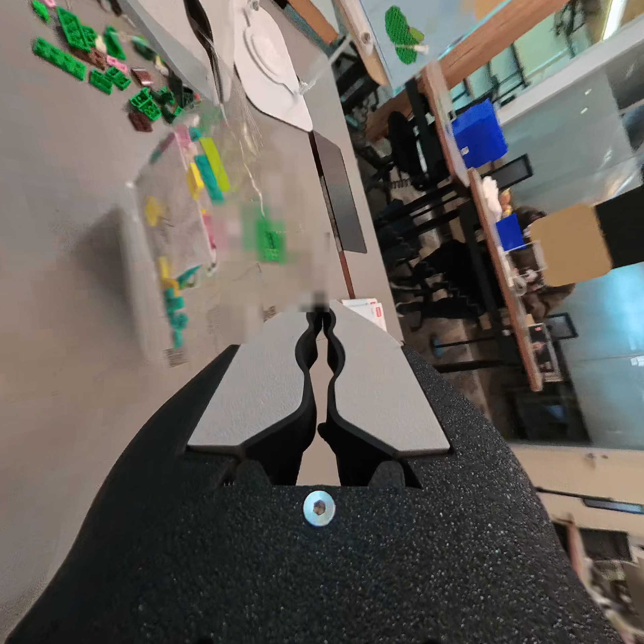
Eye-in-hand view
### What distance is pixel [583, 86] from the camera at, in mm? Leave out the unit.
2678

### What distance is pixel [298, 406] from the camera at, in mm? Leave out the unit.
73

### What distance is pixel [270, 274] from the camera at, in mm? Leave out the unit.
150

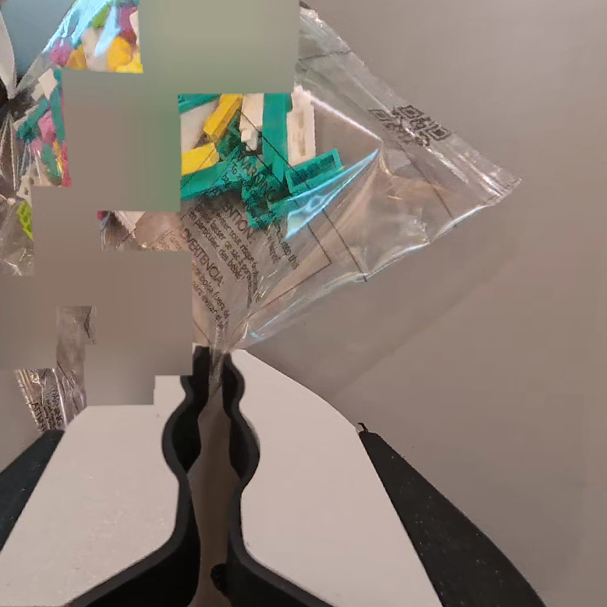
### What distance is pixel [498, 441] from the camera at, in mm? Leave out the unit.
116

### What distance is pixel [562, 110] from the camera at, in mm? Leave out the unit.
136

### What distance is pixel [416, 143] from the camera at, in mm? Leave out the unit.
135

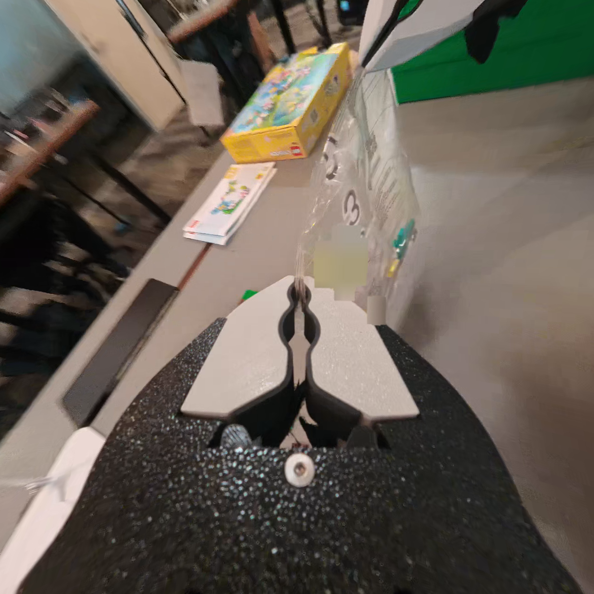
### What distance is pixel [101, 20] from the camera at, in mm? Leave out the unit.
2756

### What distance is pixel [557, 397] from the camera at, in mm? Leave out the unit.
194

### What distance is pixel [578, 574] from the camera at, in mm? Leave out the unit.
155

